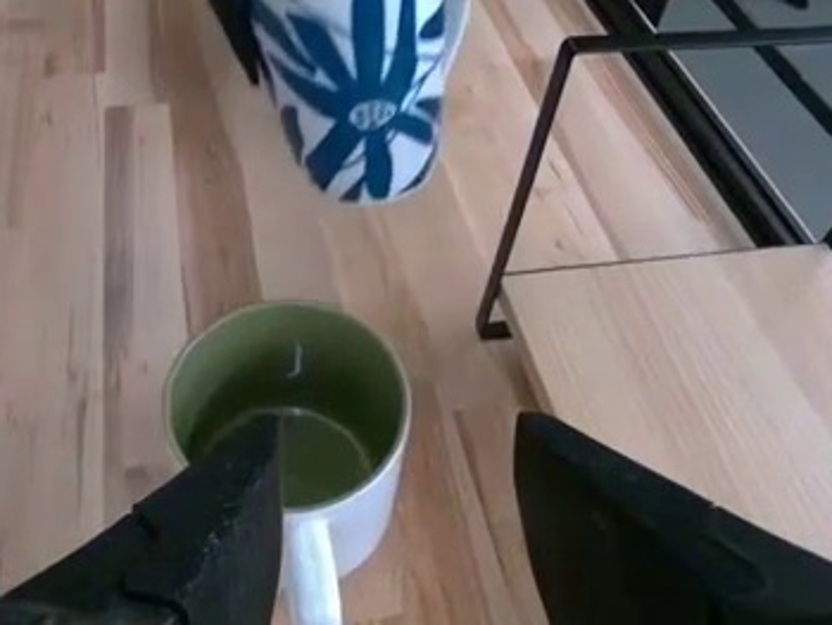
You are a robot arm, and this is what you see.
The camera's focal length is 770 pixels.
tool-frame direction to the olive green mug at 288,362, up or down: down
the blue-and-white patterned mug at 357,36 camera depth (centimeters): 30
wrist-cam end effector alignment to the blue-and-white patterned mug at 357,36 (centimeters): 0 to the left, 5 up
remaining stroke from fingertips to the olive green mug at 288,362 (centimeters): 22
